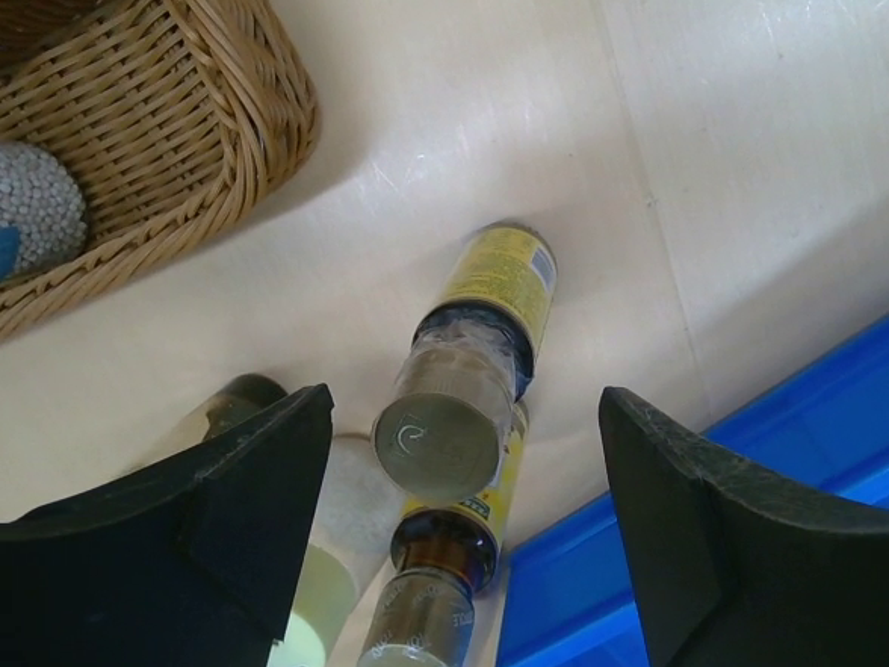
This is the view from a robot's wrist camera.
How far is the cap @ 418,640 from me, looking through this camera?
[A] 5.8 cm
[B] 9.5 cm
[C] 3.6 cm
[D] 15.4 cm
D
If I wanted my jaws lined up with the cap @ 418,640, how far would I slide sideways?
Left by 1.3 cm
Lateral offset, tool tip to the bottle @ 445,549?
Left by 0.8 cm
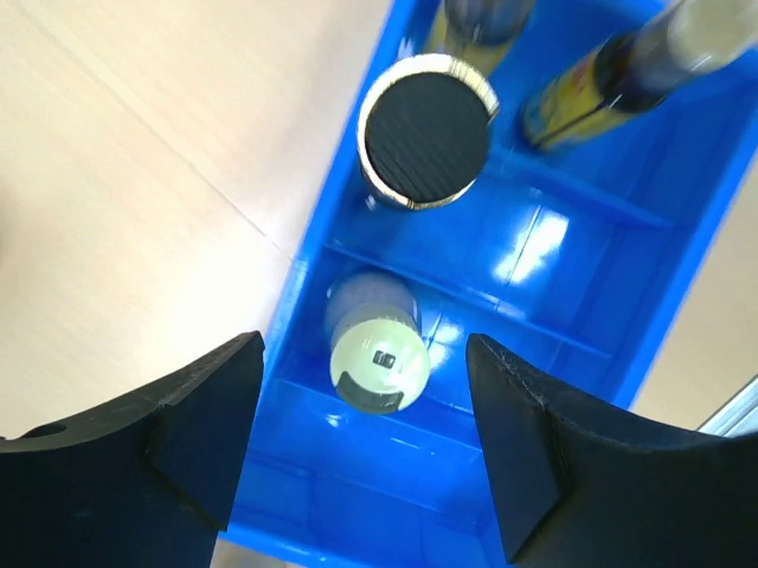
How far is the bottle @ 699,36 from me, looking through this camera?
[A] 11.2 cm
[B] 16.3 cm
[C] 34.7 cm
[D] 23.8 cm
B
If I wanted my jaws lined up with the bottle @ 699,36, how far would I slide sideways?
[A] left by 11.9 cm
[B] right by 11.9 cm
B
Lateral offset, tool tip to the blue tray @ 570,257?
[A] right by 13.9 cm
[B] left by 13.9 cm
A
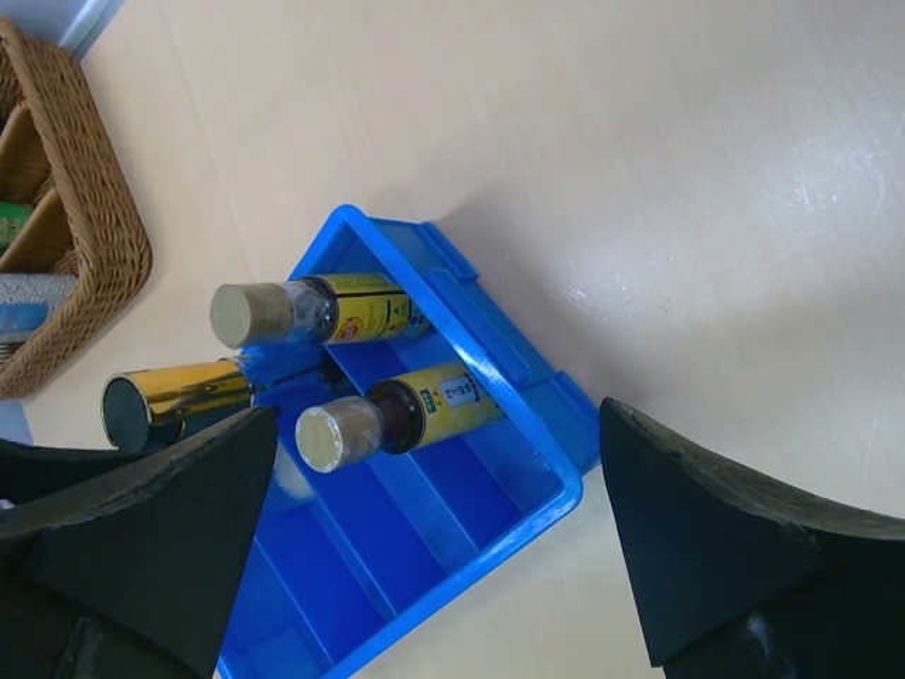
How far is the bottle @ 410,410 from me, looking through this camera?
[A] 17.4 cm
[B] 26.2 cm
B
If I wanted my jaws lined up with the bottle @ 410,410, how far would I slide sideways?
Left by 1.5 cm
Lateral offset, tool tip to the blue tray @ 398,531?
[A] left by 3.5 cm
[B] right by 3.5 cm
A
